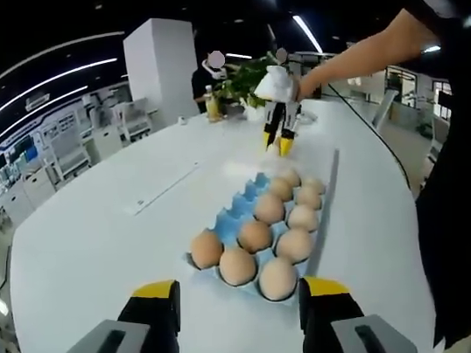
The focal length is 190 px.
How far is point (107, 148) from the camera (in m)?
2.01
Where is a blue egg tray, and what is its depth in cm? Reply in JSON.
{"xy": [231, 218], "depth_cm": 27.3}
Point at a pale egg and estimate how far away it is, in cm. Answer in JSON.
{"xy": [277, 278], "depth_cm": 16.8}
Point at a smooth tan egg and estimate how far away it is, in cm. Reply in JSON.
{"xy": [236, 266], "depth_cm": 18.7}
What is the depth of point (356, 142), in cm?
53.3
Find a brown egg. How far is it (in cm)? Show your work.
Position in the image: (254, 237)
Edge pixels: (238, 242), (270, 230)
Size in the image = sqrt((270 - 238)^2 + (242 - 230)^2) = 34 px
Actual size: about 4.2 cm
Distance = focal length * actual size / size in the image = 190 * 4.2 / 34 = 23.5 cm
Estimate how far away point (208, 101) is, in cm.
88.2
